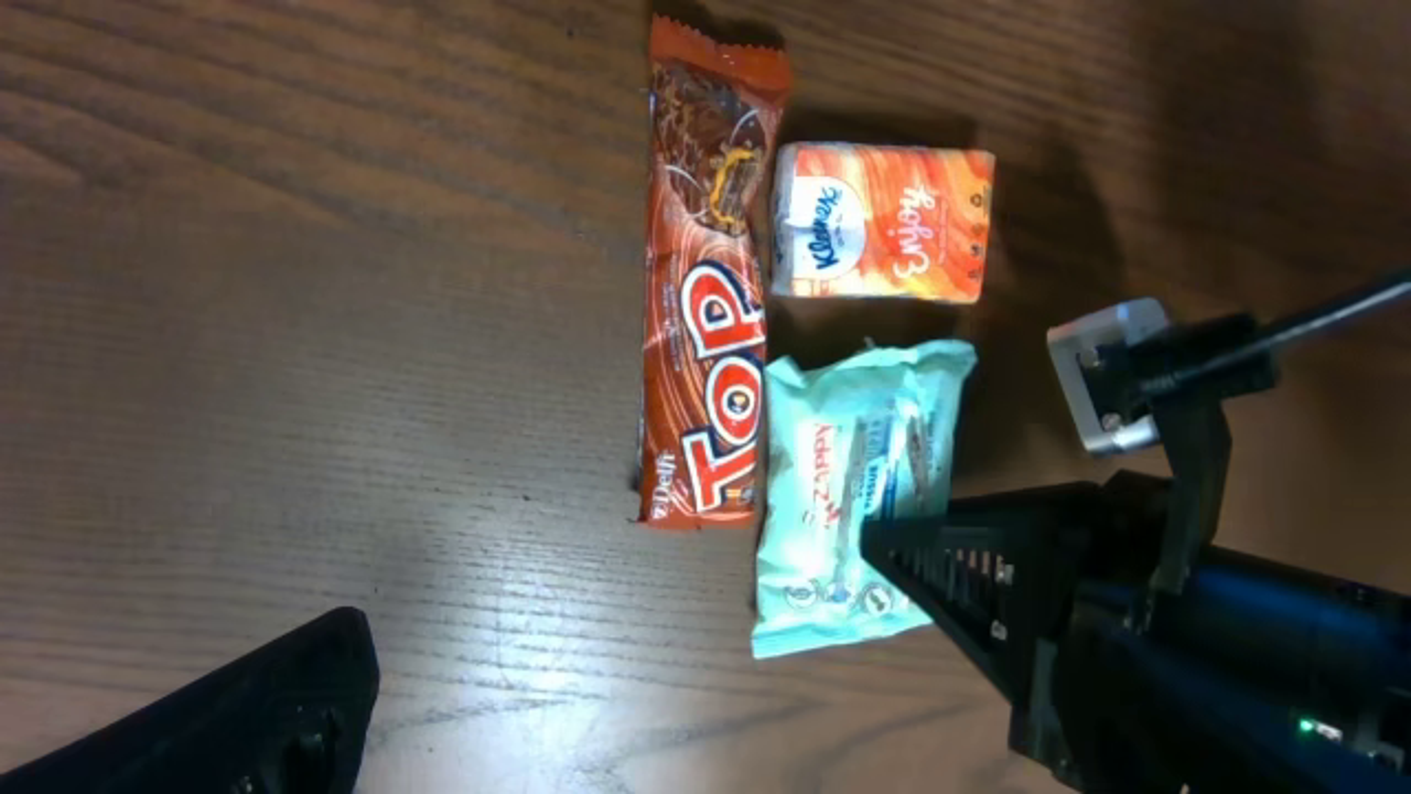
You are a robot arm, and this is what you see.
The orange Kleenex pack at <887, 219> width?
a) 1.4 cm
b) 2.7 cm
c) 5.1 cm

c

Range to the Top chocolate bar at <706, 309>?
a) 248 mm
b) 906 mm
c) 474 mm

a

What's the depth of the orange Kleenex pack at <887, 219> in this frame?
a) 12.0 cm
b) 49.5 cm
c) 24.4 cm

c

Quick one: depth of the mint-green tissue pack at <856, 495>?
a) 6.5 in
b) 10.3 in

b

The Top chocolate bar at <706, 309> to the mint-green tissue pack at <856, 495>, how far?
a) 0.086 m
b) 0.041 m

a

